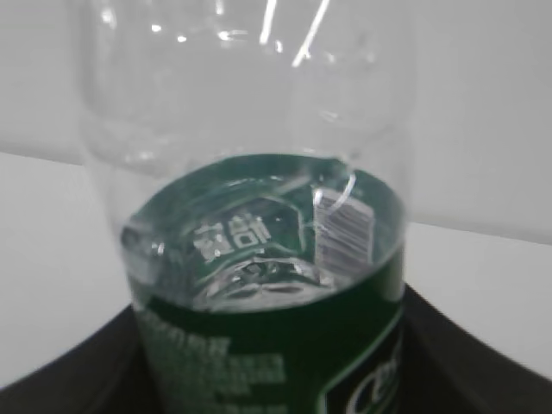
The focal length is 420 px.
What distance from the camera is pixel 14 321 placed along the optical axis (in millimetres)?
308

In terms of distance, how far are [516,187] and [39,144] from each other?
0.48m

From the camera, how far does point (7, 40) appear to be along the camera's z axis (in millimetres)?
374

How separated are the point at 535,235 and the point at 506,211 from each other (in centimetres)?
4.3

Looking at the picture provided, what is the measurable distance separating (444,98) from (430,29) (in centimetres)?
5.9

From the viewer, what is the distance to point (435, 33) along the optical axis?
1.035ft

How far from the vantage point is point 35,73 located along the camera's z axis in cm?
39.2

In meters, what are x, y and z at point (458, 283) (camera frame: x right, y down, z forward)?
(0.151, 0.077, 0.356)

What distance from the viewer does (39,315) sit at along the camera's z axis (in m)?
0.31

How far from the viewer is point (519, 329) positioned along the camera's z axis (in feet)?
1.07

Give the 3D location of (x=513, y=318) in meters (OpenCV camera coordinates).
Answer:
(0.183, 0.099, 0.332)

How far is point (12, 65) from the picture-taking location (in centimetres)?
39.1

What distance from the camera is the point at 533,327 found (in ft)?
1.07

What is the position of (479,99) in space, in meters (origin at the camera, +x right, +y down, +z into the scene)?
(0.162, -0.074, 0.343)

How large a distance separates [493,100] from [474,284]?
0.497 feet

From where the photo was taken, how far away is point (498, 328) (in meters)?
0.33

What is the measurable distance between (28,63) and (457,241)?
0.42m
